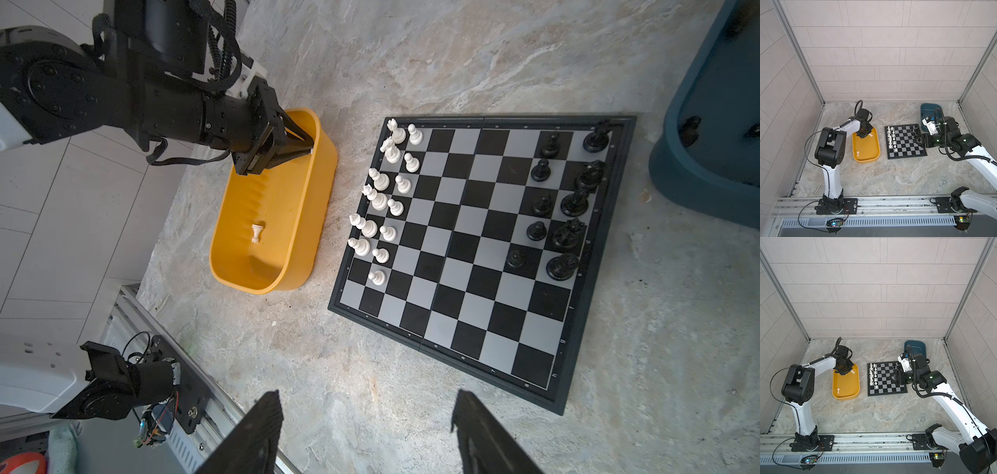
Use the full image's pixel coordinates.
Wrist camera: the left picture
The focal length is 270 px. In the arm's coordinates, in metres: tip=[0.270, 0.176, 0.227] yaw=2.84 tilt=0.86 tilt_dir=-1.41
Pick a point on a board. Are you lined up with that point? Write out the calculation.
Board: at (473, 253)
Spot straight below the gripper: (454, 363)
Error right in the image ≈ 0.029 m
Error up in the image ≈ 0.099 m
Image right, in the arm's axes = (cos(yaw), sin(yaw)) = (cos(2.84), sin(2.84)) = (-0.955, 0.297)
Image up, in the arm's axes = (-sin(yaw), cos(yaw)) = (-0.297, -0.955)
Move = error right * image right + error up * image up = 0.029 * (-0.955, 0.297) + 0.099 * (-0.297, -0.955) = (-0.057, -0.086) m
New position = tip + move = (0.270, 0.176) + (-0.057, -0.086) = (0.213, 0.090) m
Length of the move = sqrt((-0.057)^2 + (-0.086)^2) = 0.103 m
Lined up (within 0.02 m)? 0.103 >= 0.02, so no
